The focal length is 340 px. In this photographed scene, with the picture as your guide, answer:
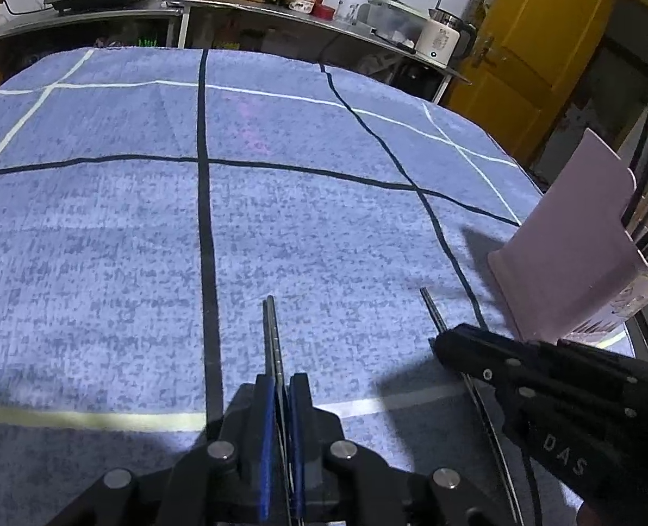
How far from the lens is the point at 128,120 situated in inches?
8.15

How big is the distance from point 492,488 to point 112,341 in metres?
0.189

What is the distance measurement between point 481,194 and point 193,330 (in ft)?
1.059

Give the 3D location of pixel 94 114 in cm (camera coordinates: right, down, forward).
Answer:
(-17.6, -12.6, 20.2)

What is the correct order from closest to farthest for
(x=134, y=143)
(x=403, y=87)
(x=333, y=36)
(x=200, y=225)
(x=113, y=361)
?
(x=113, y=361), (x=200, y=225), (x=134, y=143), (x=333, y=36), (x=403, y=87)

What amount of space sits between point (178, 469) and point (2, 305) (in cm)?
11.5

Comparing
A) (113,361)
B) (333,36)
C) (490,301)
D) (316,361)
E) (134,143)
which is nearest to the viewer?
(113,361)

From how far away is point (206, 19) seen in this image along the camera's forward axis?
979 mm

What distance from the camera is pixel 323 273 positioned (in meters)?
0.172

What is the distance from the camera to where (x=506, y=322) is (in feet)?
0.676

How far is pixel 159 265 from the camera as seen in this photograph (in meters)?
0.139

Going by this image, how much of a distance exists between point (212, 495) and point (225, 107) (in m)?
0.285

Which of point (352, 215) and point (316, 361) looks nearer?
point (316, 361)

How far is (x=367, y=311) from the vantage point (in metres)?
0.167

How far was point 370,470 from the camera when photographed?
0.067 metres

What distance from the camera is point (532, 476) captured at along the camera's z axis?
134 mm

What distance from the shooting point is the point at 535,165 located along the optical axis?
2.967 metres

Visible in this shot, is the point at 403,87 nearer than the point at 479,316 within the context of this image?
No

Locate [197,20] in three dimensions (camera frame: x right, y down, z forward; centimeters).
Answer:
(-43.3, -94.4, 96.0)

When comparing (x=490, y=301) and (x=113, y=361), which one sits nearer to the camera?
(x=113, y=361)

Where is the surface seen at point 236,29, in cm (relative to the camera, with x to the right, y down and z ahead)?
(-31.3, -96.9, 108.7)

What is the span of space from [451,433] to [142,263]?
0.167m

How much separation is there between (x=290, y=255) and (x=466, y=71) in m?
1.504
